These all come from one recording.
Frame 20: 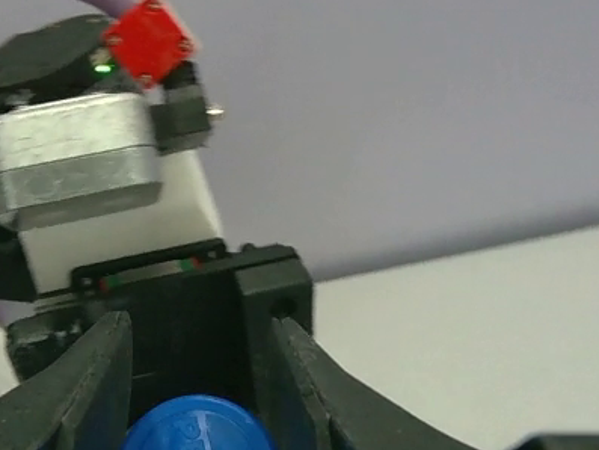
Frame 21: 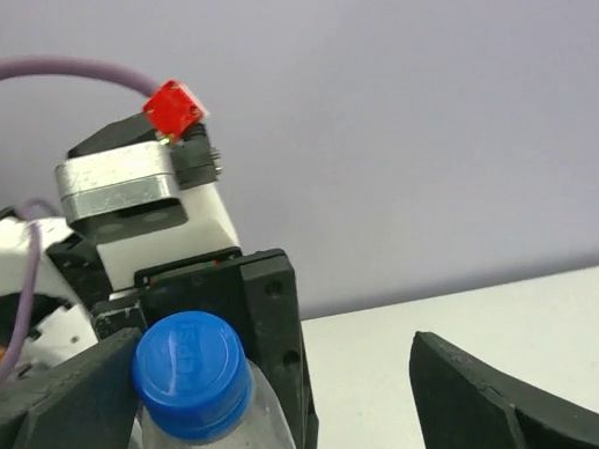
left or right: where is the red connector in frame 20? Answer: left
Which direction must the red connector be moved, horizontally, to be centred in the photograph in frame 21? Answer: right
